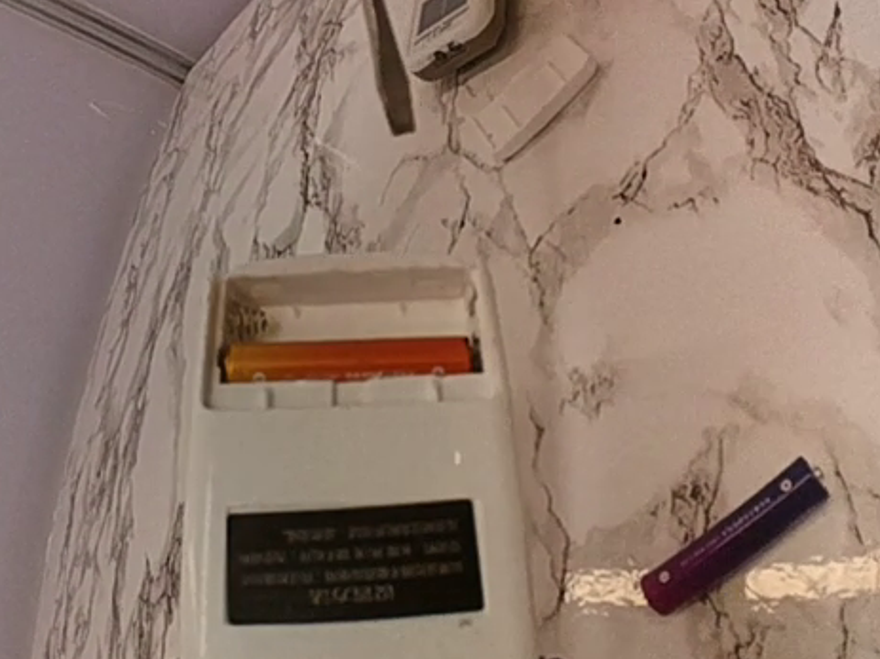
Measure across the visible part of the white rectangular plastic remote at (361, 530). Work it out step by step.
True size ≈ 5.1 cm
Opposite edges: (183, 530), (523, 530)
Size in the image = 523 − 183 = 340 px
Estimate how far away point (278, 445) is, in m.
0.099
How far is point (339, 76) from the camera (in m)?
0.356
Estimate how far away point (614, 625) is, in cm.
12.9
